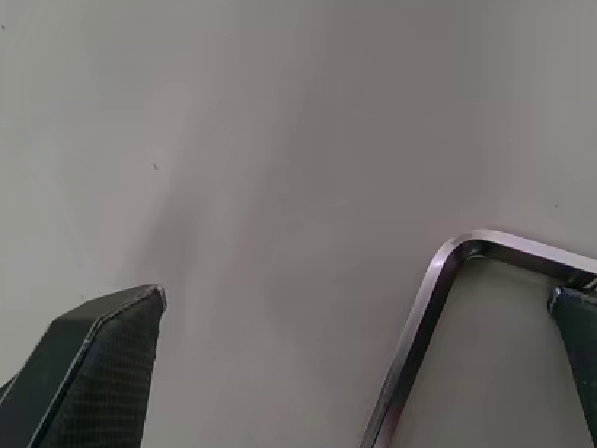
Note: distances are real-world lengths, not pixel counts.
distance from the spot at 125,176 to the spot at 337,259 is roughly 53 millimeters
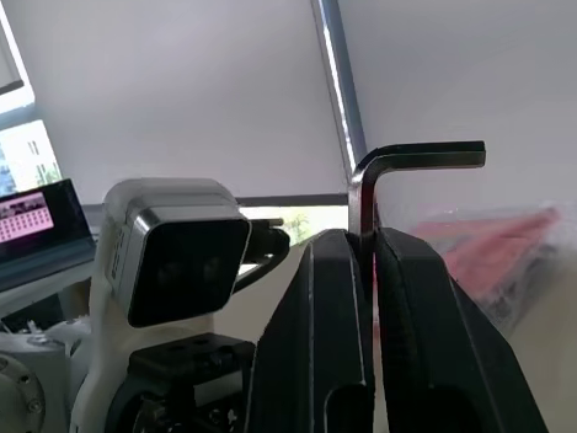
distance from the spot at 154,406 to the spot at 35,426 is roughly 85 millimeters
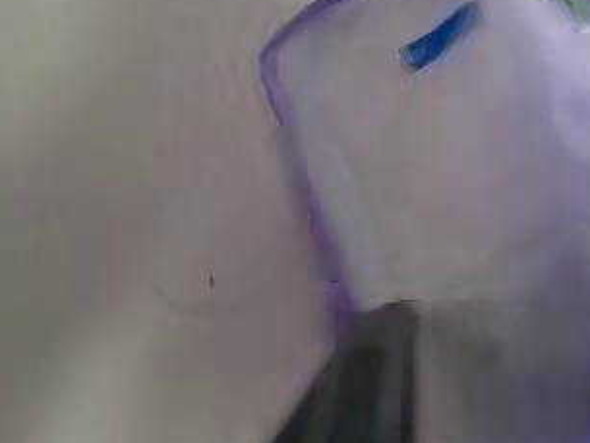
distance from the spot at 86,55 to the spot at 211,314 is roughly 45 millimeters
